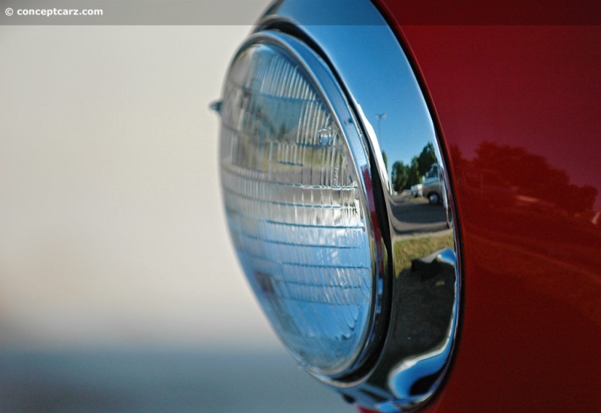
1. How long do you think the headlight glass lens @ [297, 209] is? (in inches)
I'd guess 7 inches.
